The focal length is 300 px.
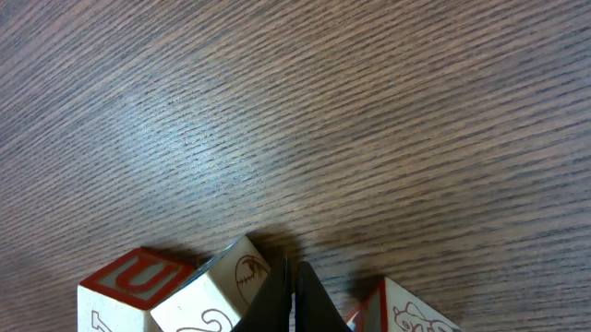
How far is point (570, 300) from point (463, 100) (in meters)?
0.069

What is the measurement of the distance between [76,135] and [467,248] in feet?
0.522

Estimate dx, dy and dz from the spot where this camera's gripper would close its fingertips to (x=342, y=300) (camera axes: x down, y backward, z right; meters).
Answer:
(0.015, -0.015, 0.018)

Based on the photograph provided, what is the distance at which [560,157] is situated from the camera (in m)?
0.084

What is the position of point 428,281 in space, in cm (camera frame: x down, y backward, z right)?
(3.9, -10.0, 4.6)

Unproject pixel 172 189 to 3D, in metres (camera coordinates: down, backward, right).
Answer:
(0.010, -0.121, -0.049)

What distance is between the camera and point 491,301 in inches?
3.79

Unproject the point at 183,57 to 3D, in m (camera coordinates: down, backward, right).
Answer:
(-0.039, -0.109, -0.040)

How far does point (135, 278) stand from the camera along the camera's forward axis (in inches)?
4.36

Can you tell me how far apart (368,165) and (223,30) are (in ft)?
0.222

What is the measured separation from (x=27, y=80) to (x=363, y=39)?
14.4 cm

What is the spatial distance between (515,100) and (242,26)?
0.286ft

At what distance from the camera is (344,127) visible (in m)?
0.098

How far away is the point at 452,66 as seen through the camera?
87mm

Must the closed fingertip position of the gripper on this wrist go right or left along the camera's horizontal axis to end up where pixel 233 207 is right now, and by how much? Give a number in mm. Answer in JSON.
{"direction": "left", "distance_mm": 23}

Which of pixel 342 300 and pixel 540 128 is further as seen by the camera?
pixel 342 300

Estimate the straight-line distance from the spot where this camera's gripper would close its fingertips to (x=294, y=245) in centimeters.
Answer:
1.7

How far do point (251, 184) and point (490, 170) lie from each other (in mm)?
78

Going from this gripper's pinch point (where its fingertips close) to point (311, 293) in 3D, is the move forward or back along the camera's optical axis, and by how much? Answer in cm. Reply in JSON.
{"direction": "back", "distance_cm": 2.5}

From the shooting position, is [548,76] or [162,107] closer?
[548,76]

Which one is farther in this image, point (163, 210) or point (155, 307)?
point (163, 210)

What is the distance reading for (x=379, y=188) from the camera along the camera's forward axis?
99mm

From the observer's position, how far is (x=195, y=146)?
0.114 meters

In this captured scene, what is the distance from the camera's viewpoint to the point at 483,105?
0.284ft

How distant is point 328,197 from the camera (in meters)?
0.104
